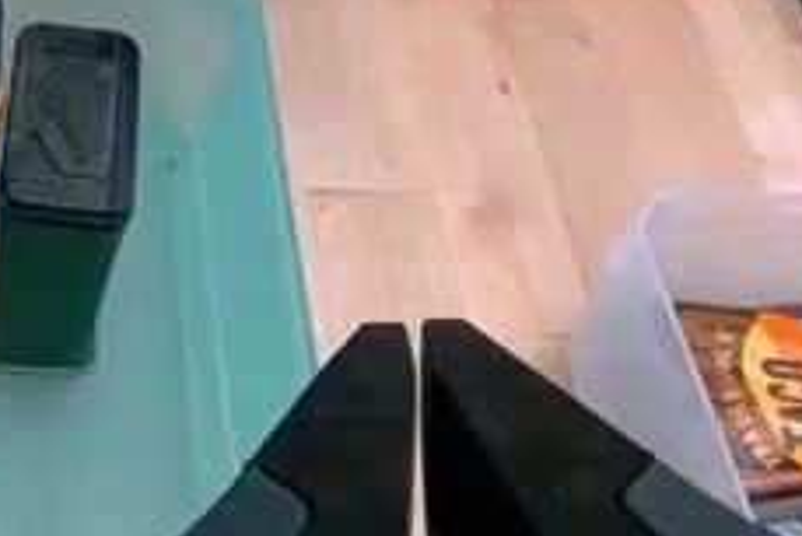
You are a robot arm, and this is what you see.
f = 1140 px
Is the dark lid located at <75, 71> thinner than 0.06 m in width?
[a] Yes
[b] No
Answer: a
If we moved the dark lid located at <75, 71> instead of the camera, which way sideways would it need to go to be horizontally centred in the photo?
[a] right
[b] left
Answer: a
